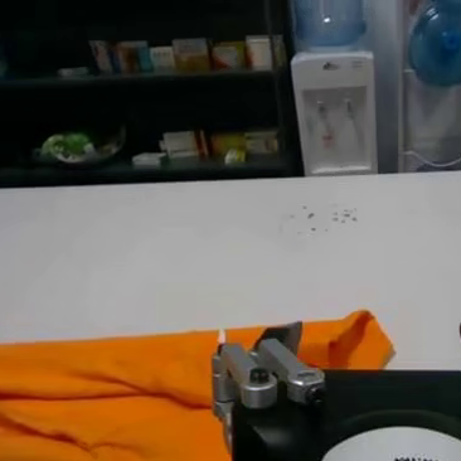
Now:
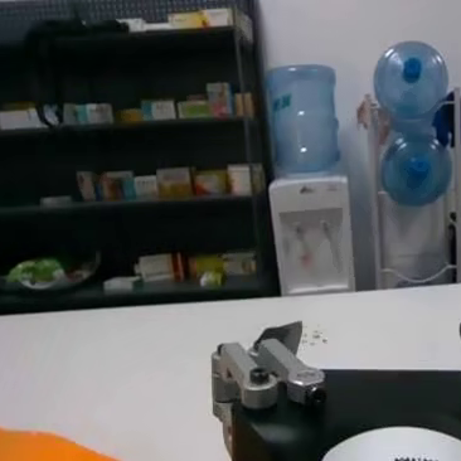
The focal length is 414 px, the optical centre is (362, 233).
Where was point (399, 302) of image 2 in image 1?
[425, 186]
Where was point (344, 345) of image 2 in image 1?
[372, 224]
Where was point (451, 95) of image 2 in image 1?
out of view
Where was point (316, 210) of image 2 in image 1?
[340, 89]
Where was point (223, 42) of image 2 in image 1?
out of view
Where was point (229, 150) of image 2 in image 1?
[248, 19]
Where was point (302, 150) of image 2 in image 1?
[326, 20]
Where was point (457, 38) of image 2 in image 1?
out of view
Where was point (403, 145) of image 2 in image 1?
[435, 16]
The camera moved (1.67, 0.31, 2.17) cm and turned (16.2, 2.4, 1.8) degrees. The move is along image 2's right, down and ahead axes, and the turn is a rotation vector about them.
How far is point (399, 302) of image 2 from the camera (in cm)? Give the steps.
In image 1: (425, 186)
Lens distortion: small
With the camera's turn undone = (425, 186) rotated by (-16.2, -2.4, -1.8) degrees = (408, 302)
Disparity in x = 408 - 399 = 9 px, too small to triangulate
Depth: about 68.2 cm
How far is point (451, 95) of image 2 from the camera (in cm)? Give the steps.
In image 1: out of view, so can't triangulate
Depth: about 154.3 cm
